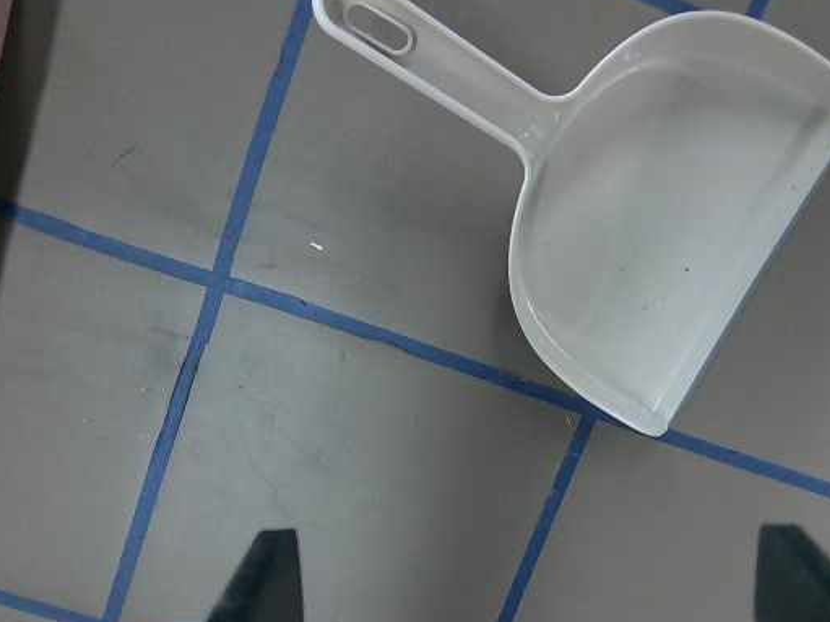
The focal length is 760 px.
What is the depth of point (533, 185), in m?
0.437
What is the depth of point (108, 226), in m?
0.432
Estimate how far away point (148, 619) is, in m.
0.480
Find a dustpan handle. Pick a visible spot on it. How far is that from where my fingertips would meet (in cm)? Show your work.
Where the fingertips would meet: at (527, 531), depth ≈ 15.9 cm
Dustpan handle: at (356, 7), depth ≈ 36.5 cm
Forward = object depth − fingertip depth = 36.5 − 15.9 = 20.6 cm
Right of the fingertips ≈ -6.7 cm
Down from the fingertips ≈ -20.2 cm
Straight-line distance = √(forward² + right² + down²) = √(20.6² + (-6.7)² + (-20.2)²) = 29.6 cm
